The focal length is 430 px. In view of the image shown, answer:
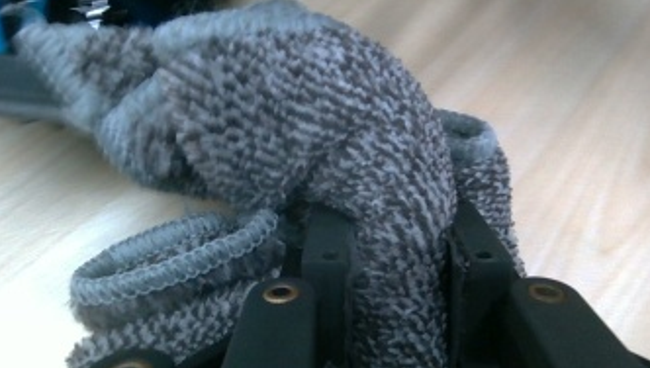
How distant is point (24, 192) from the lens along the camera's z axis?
0.112 meters

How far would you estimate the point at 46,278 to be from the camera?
0.349ft

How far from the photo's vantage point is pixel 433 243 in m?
0.073

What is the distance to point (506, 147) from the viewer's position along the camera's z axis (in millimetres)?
149

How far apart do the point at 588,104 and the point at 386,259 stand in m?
0.141

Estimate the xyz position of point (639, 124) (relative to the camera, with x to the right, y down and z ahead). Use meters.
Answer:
(0.130, -0.025, 0.169)

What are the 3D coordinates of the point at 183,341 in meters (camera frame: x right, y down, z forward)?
(-0.025, 0.028, 0.074)

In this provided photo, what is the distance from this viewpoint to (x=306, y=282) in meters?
0.066

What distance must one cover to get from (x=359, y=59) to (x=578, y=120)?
12.7 centimetres

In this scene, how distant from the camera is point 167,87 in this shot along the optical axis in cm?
7.2

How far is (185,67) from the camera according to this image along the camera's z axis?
72 mm

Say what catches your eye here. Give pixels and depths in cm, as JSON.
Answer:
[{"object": "grey knitted cloth", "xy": [325, 132], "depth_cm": 7.4}]

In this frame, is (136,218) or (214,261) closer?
(214,261)

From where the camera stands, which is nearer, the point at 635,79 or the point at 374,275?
the point at 374,275

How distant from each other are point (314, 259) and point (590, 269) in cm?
12.0

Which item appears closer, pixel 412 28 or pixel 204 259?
pixel 204 259

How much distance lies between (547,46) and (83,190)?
175 mm

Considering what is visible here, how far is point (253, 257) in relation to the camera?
0.262ft
